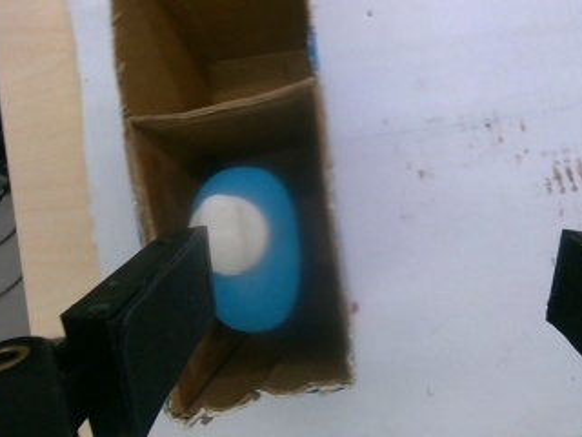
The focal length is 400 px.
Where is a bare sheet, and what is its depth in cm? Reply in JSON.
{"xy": [499, 73], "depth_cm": 36.3}
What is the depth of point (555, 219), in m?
0.36
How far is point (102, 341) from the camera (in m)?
0.06
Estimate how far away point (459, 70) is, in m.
0.36
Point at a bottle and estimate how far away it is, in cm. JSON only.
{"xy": [270, 274], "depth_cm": 18.2}
